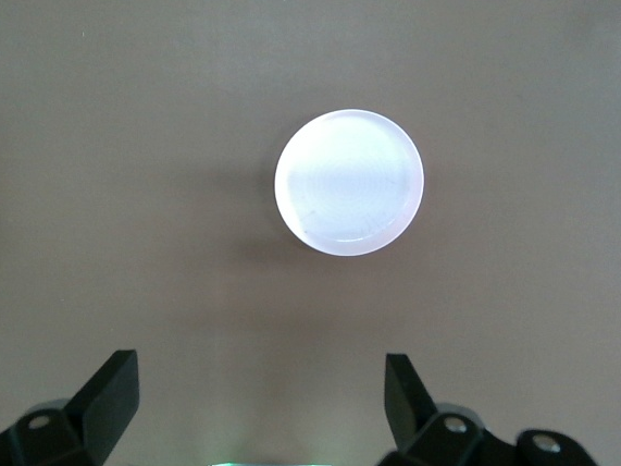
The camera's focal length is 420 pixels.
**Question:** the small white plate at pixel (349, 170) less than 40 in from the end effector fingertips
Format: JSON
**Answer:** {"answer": true}

